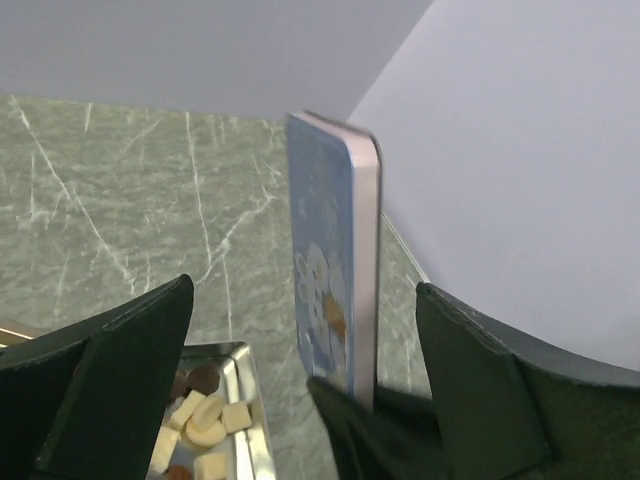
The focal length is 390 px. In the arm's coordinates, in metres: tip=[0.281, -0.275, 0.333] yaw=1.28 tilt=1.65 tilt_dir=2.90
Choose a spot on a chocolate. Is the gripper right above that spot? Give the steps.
Chocolate: pixel (203, 379)
Going straight down, the gripper lands at: (127, 474)
Error right in the picture ≈ 0.040 m
Error up in the picture ≈ 0.089 m
Picture right, in the arm's axes = (cos(yaw), sin(yaw)) = (cos(1.28), sin(1.28)) = (0.287, 0.958)
Picture up, in the arm's axes = (-sin(yaw), cos(yaw)) = (-0.958, 0.287)
Move = error right × picture right + error up × picture up = 0.040 × (0.287, 0.958) + 0.089 × (-0.958, 0.287) = (-0.074, 0.064) m
Goal = tip + move = (0.281, -0.275) + (-0.074, 0.064) = (0.207, -0.211) m
Length of the move = √((-0.074)² + 0.064²) = 0.098 m
Lined up (within 0.02 m)? 0.098 ≥ 0.02, so no
